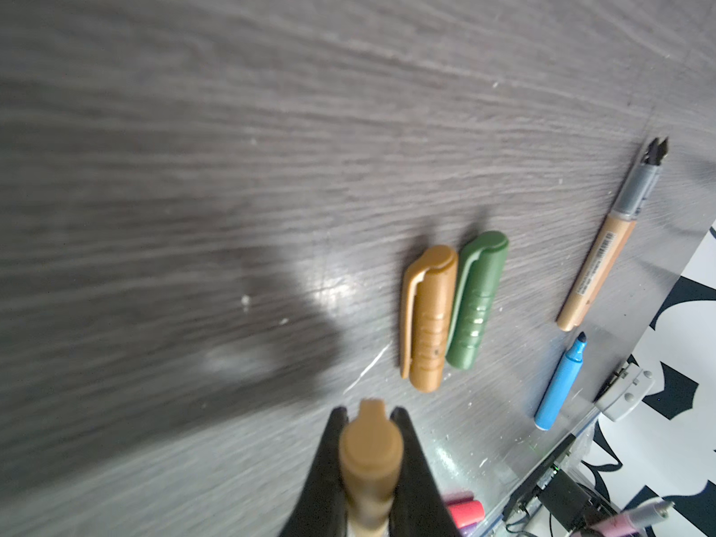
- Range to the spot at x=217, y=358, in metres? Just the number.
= 0.075
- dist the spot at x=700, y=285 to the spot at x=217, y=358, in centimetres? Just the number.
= 80.6
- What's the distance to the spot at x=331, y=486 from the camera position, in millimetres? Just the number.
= 66
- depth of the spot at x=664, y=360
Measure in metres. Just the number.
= 0.595
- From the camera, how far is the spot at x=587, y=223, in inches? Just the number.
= 6.7
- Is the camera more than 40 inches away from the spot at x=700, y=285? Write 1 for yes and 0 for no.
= 0
